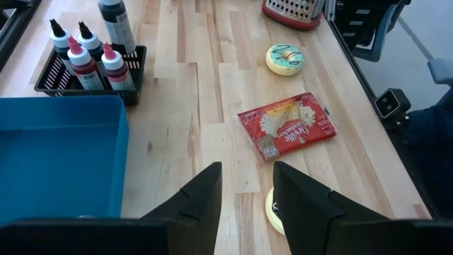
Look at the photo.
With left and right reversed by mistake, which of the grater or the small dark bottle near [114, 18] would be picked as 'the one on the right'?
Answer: the small dark bottle
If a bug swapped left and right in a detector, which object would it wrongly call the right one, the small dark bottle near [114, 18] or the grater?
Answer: the small dark bottle
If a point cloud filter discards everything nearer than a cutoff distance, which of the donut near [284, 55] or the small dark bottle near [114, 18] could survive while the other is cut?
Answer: the donut
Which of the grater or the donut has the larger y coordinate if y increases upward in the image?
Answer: the grater
